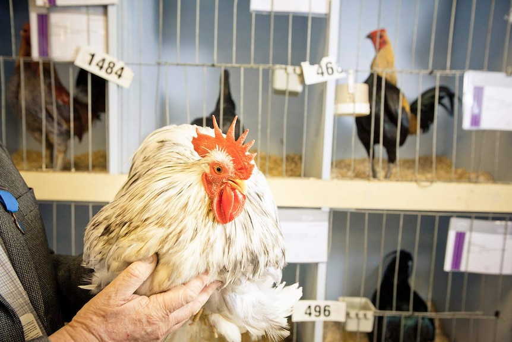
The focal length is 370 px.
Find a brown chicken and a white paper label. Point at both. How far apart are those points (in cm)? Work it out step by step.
Brown chicken: at (394, 106), depth ≈ 77.7 cm
White paper label: at (104, 66), depth ≈ 66.4 cm
Offset in the image plane ≈ 57.2 cm
Depth offset = 77.7 − 66.4 = 11.3 cm
Total distance = √(offset in the image plane² + depth offset²) = √(57.2² + 11.3²) = 58.3 cm
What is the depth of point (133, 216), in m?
0.43
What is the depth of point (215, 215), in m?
0.42
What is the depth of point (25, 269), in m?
0.45
